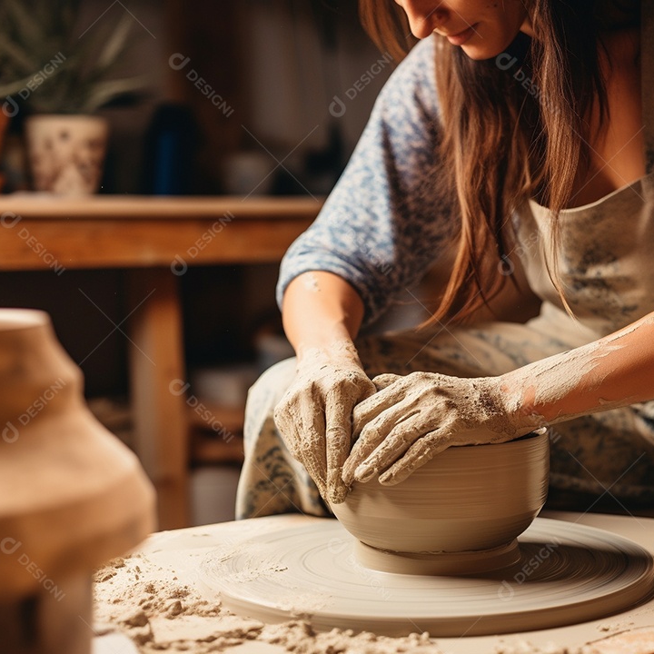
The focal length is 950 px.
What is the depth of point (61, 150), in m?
2.549
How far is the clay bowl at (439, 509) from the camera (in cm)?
115.1
